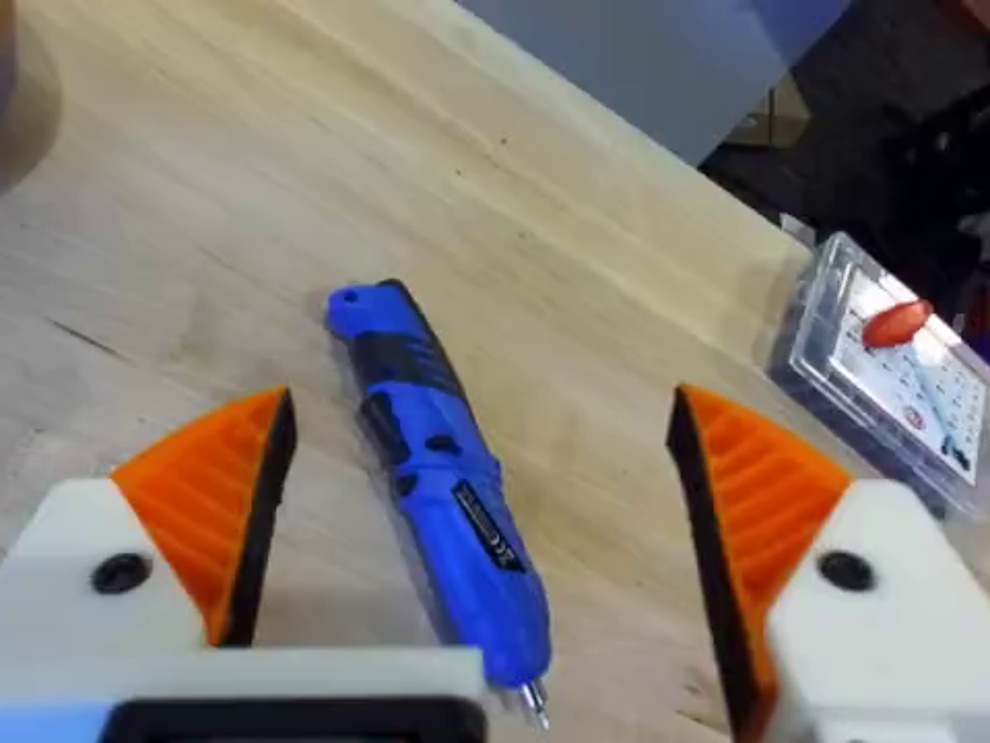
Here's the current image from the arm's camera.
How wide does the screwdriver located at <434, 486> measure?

53 mm

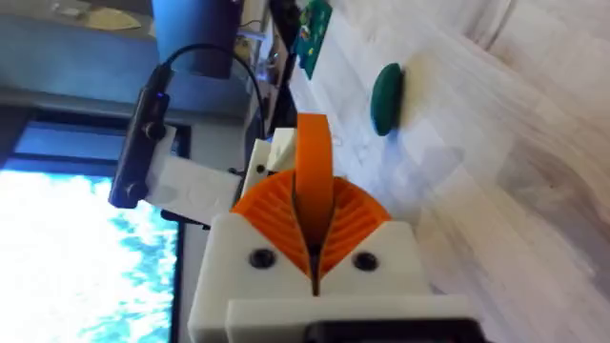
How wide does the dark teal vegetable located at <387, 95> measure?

40 mm

